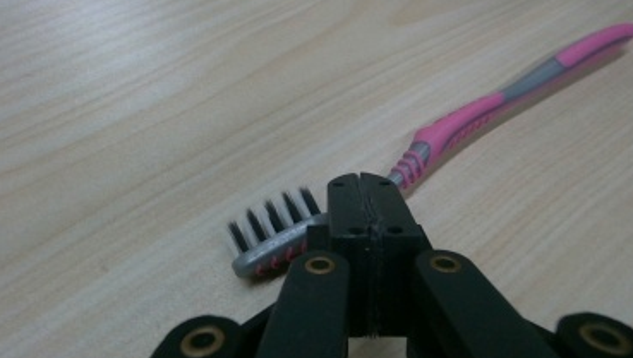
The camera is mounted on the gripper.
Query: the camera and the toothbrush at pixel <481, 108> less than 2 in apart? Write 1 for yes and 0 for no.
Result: 0
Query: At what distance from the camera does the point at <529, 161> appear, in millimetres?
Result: 126
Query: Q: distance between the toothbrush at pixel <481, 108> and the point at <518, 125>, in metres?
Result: 0.016
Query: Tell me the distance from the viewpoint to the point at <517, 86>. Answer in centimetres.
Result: 13.8
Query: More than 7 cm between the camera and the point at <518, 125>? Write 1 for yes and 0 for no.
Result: 1
